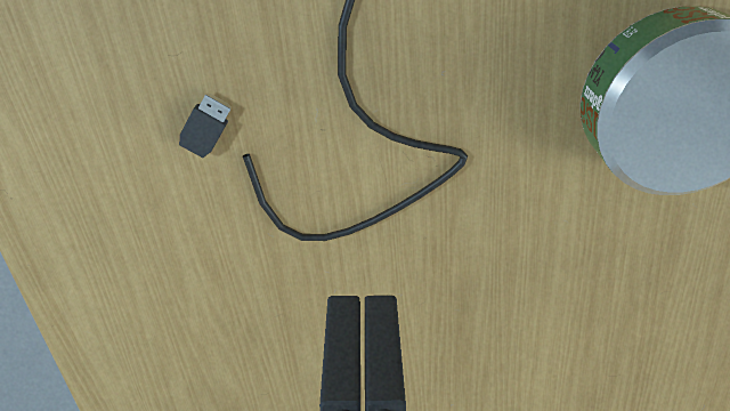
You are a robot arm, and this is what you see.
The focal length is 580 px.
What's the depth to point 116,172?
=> Close to 32.1 centimetres.
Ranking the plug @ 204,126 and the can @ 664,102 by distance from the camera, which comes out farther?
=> The plug is the more distant one.
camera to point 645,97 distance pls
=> It's roughly 25.7 centimetres from the lens.
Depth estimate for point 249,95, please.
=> I'd estimate 29.7 centimetres.
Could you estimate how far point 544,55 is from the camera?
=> Maybe 28.4 centimetres.
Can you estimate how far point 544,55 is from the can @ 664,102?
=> It comes to 5.9 centimetres.
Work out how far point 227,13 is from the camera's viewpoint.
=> About 27.6 centimetres from the camera.
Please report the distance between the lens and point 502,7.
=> It's 27.3 centimetres away.
